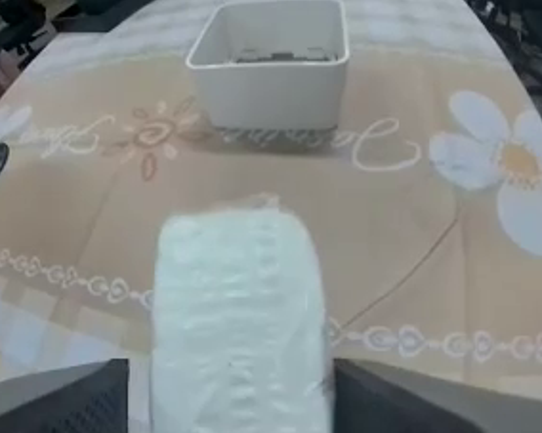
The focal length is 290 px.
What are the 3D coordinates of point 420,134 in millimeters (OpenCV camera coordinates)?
(134, -73, 242)

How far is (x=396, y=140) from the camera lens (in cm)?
24.0

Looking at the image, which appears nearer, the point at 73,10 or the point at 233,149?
the point at 233,149

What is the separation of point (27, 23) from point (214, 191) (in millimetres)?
2810

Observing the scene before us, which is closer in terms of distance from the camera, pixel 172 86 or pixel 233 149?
pixel 233 149

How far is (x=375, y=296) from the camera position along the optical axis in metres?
0.178

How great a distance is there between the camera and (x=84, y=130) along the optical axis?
29.4 centimetres

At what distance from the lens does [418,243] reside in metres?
0.193

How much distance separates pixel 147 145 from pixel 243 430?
10.33 inches

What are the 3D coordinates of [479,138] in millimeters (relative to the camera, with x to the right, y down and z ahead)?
(193, -72, 235)

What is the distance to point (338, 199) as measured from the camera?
0.216m

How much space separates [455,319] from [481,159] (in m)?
0.144

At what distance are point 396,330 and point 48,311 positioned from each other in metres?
0.258

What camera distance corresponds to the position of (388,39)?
1.062 feet

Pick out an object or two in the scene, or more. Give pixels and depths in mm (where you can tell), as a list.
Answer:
- beige floral runner [476, 256]: 184 mm
- white rectangular holder [270, 58]
- white plastic-wrapped tissue packet [237, 323]

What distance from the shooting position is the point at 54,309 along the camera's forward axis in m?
0.188

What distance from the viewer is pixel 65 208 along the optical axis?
0.239m

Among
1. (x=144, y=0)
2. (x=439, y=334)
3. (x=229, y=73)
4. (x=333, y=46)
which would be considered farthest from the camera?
(x=144, y=0)
